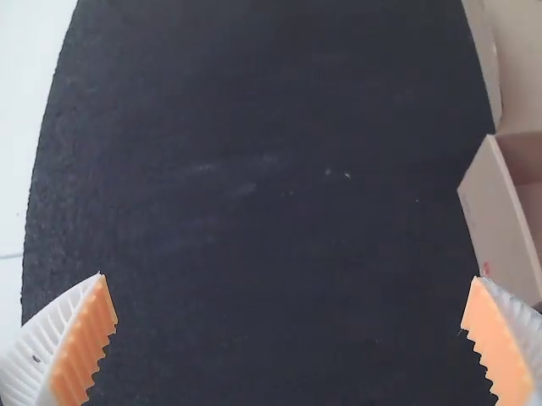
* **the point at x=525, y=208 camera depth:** 37.2 cm
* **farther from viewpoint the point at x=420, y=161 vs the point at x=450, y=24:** The point at x=450, y=24
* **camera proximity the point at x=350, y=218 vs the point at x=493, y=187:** The point at x=493, y=187
